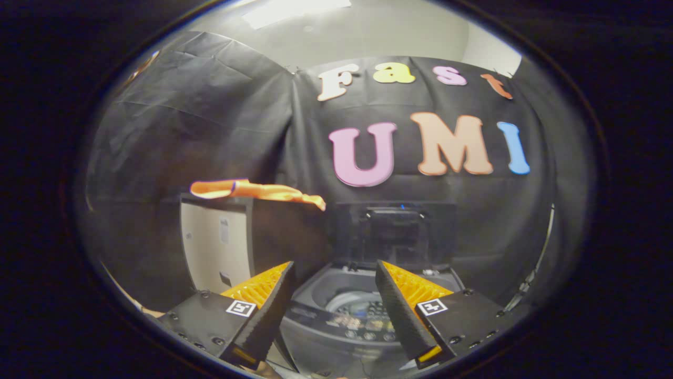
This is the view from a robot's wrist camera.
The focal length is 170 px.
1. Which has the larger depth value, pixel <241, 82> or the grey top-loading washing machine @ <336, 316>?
pixel <241, 82>
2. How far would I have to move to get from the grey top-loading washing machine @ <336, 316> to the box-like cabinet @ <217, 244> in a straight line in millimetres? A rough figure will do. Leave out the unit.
280
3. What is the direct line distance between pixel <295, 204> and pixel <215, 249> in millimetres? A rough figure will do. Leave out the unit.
212
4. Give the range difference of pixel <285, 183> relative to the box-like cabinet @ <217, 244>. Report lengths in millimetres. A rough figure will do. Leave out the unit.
525
